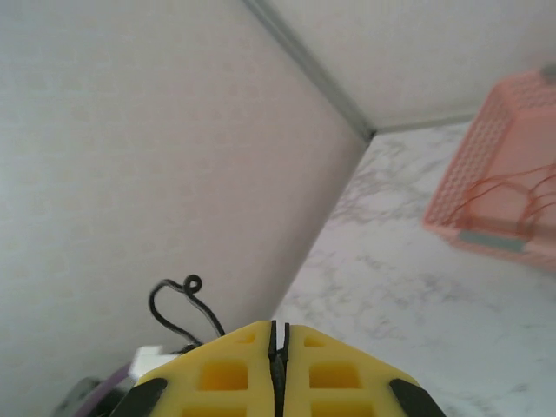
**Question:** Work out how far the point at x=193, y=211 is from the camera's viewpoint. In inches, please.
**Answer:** 27.6 inches

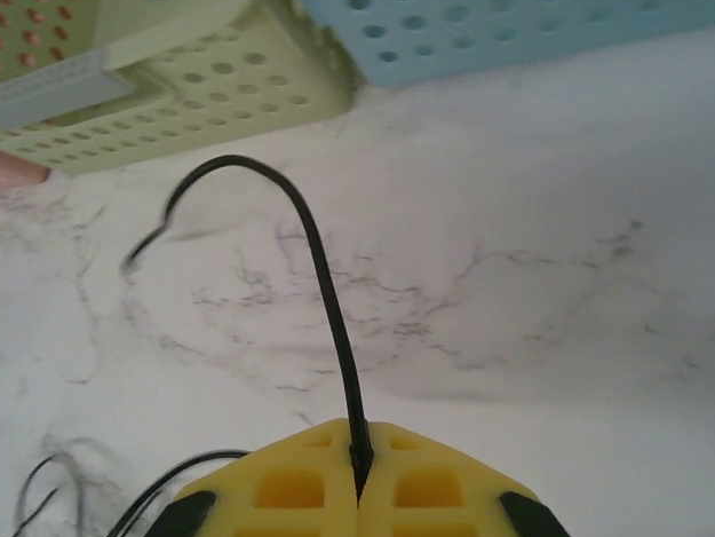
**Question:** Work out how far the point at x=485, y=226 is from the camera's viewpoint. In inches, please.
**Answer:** 6.9 inches

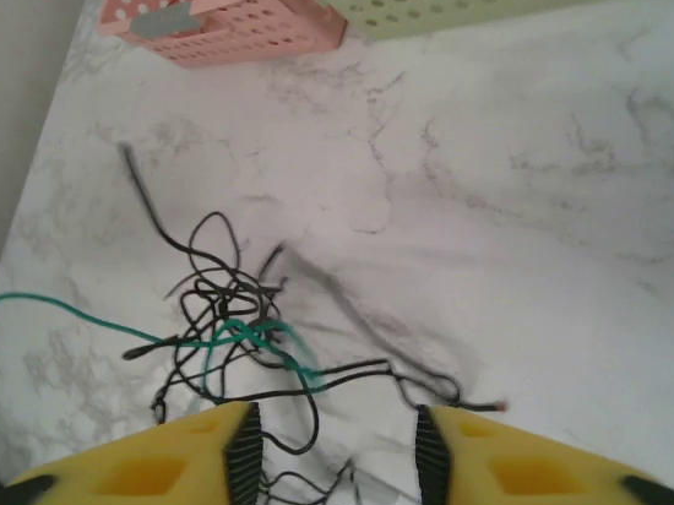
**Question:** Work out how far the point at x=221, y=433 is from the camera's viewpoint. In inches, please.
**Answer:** 3.0 inches

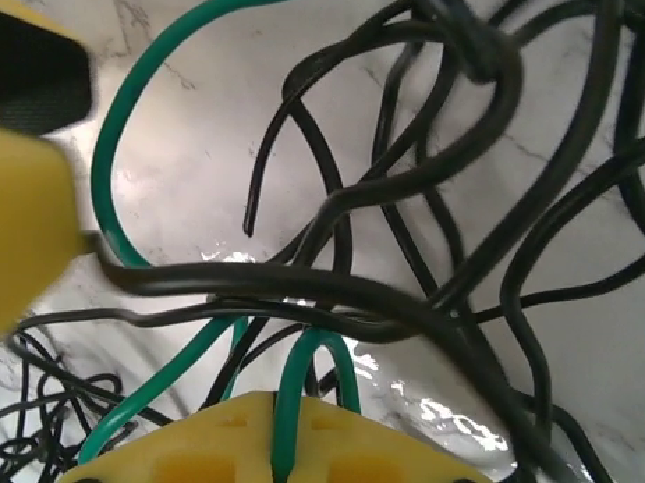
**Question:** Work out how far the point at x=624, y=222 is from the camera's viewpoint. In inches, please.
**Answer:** 3.7 inches

